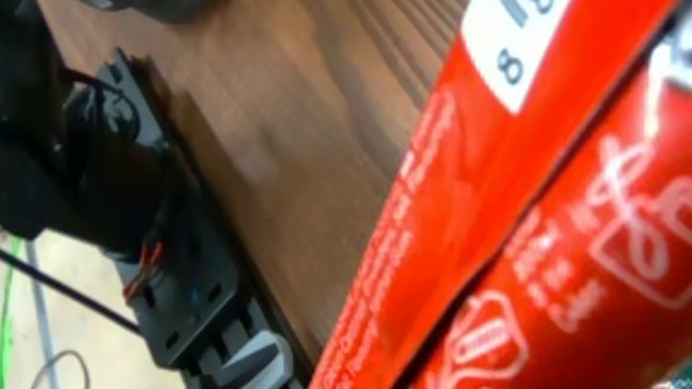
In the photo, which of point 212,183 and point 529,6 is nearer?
point 529,6

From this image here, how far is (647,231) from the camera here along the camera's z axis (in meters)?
0.048

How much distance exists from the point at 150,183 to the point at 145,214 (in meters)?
0.017

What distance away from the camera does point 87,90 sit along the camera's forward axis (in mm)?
464

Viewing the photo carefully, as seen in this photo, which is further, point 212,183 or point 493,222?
point 212,183

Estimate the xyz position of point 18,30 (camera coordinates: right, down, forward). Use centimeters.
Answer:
(-15.3, -7.6, 36.3)

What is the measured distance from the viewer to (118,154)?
394 millimetres

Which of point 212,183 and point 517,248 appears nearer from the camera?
point 517,248

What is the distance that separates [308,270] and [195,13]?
229 millimetres

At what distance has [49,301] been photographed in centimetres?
179.6

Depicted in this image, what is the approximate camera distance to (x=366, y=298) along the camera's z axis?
0.232 feet

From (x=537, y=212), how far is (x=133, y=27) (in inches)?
22.03

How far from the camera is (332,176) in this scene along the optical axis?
39.7cm

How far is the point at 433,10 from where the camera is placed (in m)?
0.393

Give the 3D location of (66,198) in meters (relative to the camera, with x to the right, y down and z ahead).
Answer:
(-0.130, 0.002, 0.358)

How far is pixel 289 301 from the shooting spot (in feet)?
1.266

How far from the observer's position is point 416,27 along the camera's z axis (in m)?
0.396

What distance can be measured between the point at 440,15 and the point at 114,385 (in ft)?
4.425

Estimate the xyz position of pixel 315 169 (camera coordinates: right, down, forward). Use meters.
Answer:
(-0.016, -0.012, 0.406)

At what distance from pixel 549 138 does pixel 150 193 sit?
370 mm
